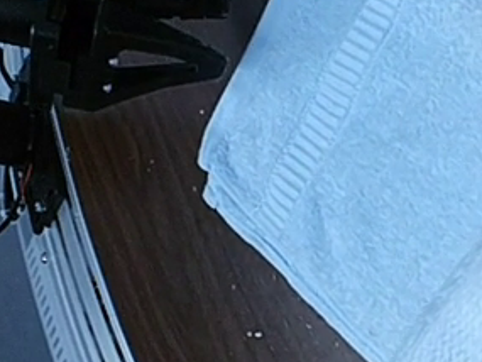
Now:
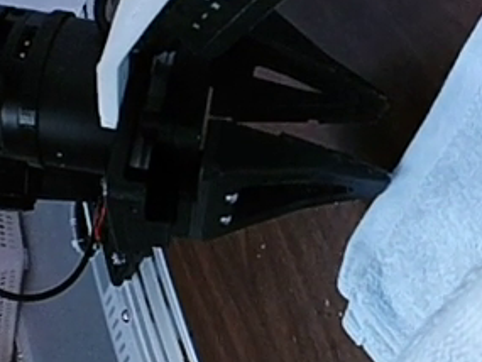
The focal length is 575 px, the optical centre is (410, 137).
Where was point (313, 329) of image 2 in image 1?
[185, 212]
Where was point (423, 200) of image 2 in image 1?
[253, 88]
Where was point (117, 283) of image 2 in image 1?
[38, 231]
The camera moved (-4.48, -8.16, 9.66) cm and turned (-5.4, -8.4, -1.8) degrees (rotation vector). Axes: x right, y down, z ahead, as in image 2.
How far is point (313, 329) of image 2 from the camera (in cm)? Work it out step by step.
In image 1: (185, 212)
Lens distortion: too large to triangulate
Depth ≈ 26.4 cm
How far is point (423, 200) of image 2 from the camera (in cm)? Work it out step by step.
In image 1: (253, 88)
Lens distortion: too large to triangulate
Depth ≈ 21.6 cm
